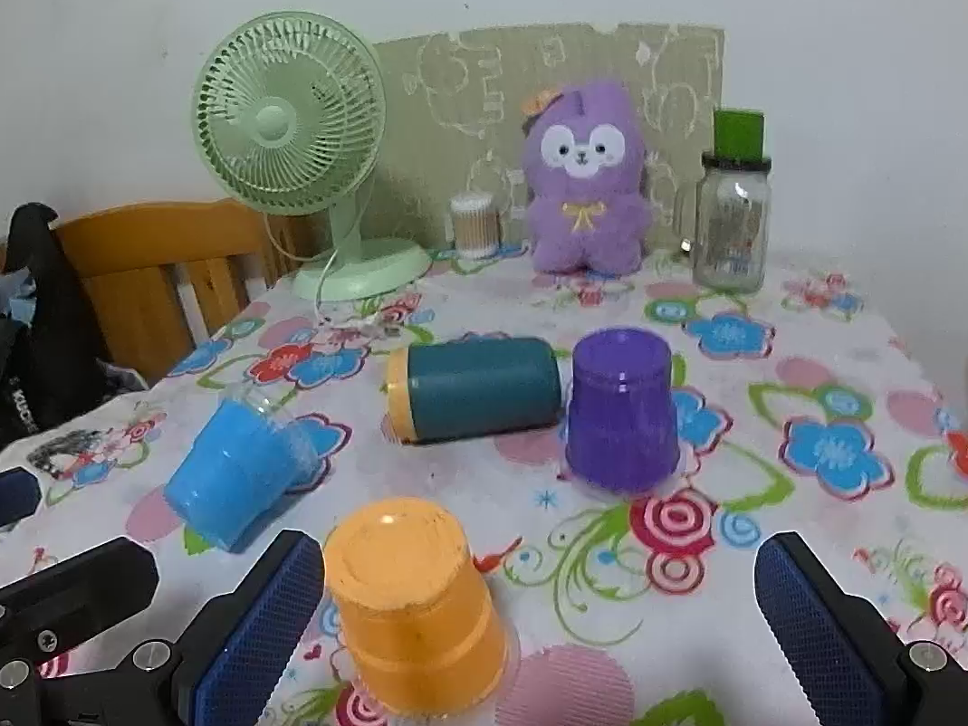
Operator: If a pan meant to centre the green desk fan went the right way but far too far, which edge of the view would the green desk fan drift toward, left or right?
Robot: right
Operator: Which half of the frame is the worse place to drop a tool that must not touch the green desk fan, left or right?
Robot: left
Operator: If the frame were rotated by two half-turns, where would the purple cup seen at (x=620, y=410) sit relative to the orange cup seen at (x=418, y=618), right or left?
Robot: right
Operator: From the camera's view, does putting your hand on the right side of the purple cup seen at (x=620, y=410) and pushing move the purple cup seen at (x=620, y=410) toward the orange cup seen at (x=418, y=618)?
Robot: yes
Operator: If the photo is revealed on screen with a downward wipe, which of the green desk fan or the orange cup seen at (x=418, y=618) shows up first?
Robot: the green desk fan
